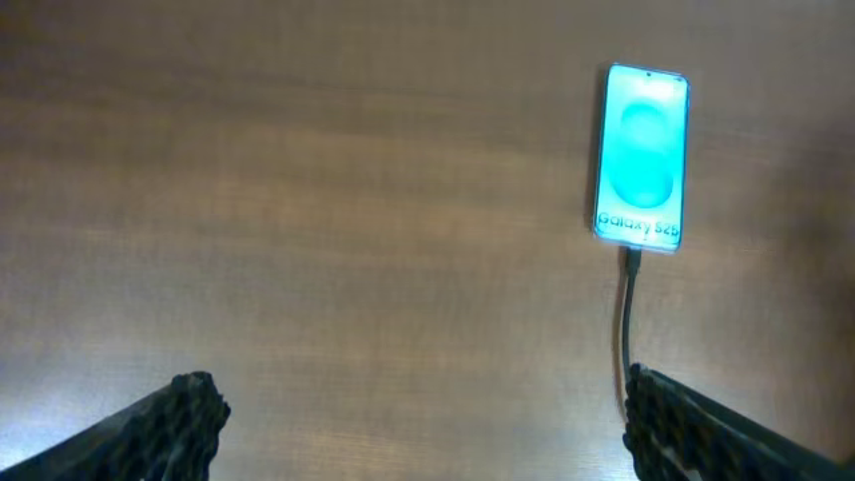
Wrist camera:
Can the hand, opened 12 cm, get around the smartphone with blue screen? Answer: Yes.
